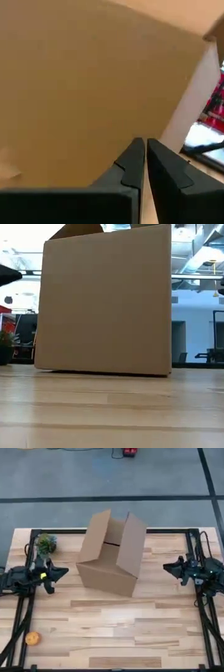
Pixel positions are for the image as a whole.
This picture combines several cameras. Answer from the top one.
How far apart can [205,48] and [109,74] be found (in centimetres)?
6.9

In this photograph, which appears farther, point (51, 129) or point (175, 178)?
point (51, 129)

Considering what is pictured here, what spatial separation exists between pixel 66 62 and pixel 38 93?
4.4cm

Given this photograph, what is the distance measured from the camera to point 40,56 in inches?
7.30

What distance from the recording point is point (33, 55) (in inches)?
7.45

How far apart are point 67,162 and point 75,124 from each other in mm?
37

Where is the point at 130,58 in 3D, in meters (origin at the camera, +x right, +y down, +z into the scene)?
(0.013, -0.038, 0.145)

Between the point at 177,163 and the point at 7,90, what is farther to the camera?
the point at 7,90

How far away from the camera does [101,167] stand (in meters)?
0.164

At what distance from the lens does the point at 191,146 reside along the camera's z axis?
2.590ft

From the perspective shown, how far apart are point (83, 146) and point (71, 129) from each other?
0.062ft

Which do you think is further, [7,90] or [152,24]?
[7,90]

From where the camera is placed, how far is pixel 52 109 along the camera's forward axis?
18.5 centimetres

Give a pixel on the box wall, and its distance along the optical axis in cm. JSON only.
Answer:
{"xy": [71, 93], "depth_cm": 17.3}

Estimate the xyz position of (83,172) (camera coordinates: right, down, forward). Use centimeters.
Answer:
(-2.4, 5.1, 17.4)

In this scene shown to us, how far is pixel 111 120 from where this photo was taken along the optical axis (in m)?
0.156

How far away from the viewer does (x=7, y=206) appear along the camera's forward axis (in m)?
0.036

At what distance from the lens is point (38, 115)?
0.641 feet
